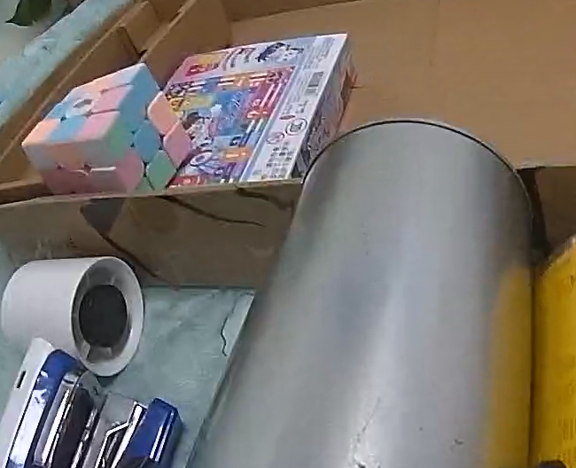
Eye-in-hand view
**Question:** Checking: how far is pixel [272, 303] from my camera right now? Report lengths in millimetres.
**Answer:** Roughly 129 mm

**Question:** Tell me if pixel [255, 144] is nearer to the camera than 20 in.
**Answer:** Yep

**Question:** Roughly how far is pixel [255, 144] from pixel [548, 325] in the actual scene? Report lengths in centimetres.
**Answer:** Roughly 18.3 cm

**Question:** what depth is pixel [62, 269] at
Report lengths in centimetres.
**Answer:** Roughly 23.7 cm

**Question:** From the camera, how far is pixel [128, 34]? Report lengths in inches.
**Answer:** Roughly 16.7 in

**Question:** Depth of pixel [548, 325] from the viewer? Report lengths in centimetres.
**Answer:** Roughly 12.6 cm

